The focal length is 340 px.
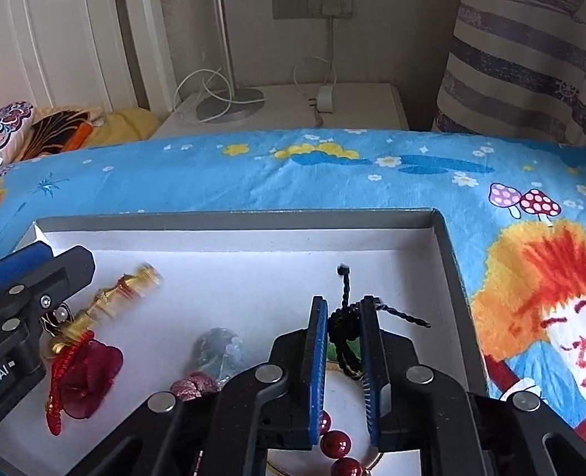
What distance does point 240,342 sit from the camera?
0.532ft

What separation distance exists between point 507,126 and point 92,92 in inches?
38.68

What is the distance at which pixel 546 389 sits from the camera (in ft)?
0.415

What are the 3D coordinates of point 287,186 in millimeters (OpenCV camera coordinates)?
(-5, -38, 254)

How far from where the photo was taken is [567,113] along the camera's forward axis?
1.126 feet

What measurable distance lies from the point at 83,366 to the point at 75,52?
0.923m

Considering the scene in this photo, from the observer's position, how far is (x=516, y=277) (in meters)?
0.175

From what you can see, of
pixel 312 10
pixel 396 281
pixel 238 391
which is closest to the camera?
pixel 238 391

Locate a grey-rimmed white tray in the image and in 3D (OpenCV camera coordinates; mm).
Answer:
(227, 222), at (-39, -9, 199)

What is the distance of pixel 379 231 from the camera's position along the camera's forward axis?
0.190m

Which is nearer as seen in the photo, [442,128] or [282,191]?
[282,191]

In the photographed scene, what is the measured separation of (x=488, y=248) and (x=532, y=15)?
1.236 ft

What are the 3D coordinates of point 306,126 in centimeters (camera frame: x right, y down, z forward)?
(2.2, -20.2, 60.4)

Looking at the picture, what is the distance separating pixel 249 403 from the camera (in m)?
0.064

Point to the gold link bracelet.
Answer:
(127, 286)

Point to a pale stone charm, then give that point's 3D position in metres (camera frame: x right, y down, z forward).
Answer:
[219, 347], at (-0.035, 0.051, 0.153)

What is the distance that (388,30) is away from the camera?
2.106ft

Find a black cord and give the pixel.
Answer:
[344, 330]

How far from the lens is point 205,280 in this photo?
7.86 inches

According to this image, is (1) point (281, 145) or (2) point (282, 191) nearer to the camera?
(2) point (282, 191)

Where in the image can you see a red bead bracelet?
[338, 470]

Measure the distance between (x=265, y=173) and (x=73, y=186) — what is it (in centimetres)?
19.6
